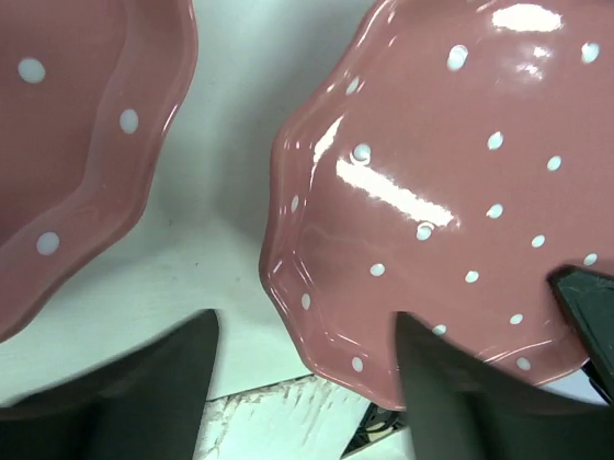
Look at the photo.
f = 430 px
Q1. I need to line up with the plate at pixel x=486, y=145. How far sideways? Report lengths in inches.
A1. Looks like 2.7 inches right.

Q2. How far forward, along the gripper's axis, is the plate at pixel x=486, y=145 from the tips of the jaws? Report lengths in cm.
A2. About 5.8 centimeters.

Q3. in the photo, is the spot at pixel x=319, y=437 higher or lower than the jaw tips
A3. In the photo, the spot at pixel x=319, y=437 appears lower than the jaw tips.

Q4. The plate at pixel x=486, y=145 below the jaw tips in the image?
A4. No.

